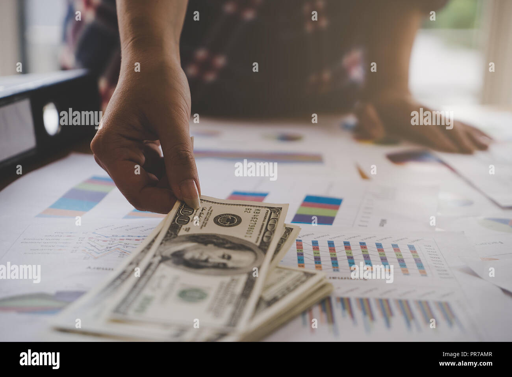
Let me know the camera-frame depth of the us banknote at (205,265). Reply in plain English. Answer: The distance between the lens and the us banknote at (205,265) is 37.1 cm.
